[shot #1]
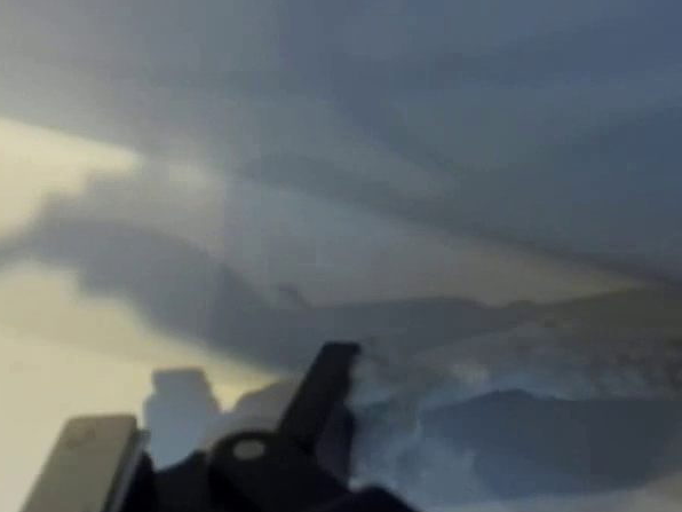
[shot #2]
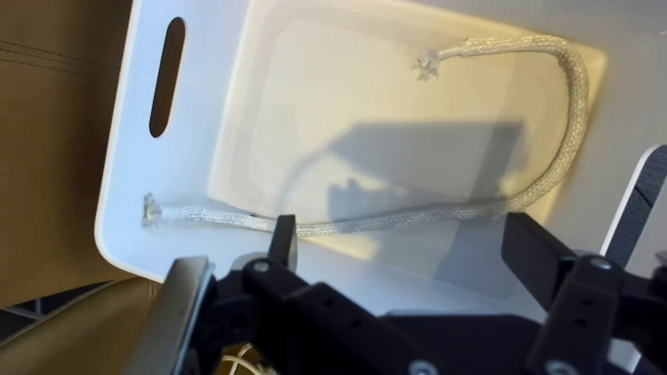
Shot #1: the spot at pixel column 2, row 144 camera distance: 15.8 cm
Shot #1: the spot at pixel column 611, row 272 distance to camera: 15.9 cm
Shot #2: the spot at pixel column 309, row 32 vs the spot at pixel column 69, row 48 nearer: the spot at pixel column 69, row 48
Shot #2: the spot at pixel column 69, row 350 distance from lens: 37.8 cm
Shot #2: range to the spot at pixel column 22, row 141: 28.2 cm
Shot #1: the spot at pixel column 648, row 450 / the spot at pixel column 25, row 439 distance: 11.7 cm
